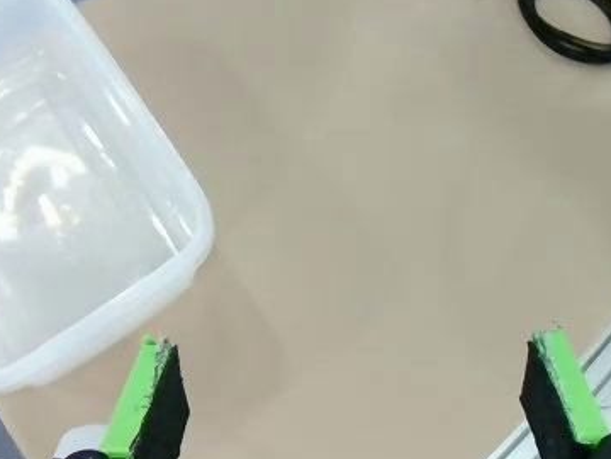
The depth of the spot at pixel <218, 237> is 520 millimeters.
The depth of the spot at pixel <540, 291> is 526 millimeters.
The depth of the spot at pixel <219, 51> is 596 millimeters.
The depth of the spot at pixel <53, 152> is 525 millimeters.
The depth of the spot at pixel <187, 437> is 448 millimeters.
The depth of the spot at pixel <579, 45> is 627 millimeters.
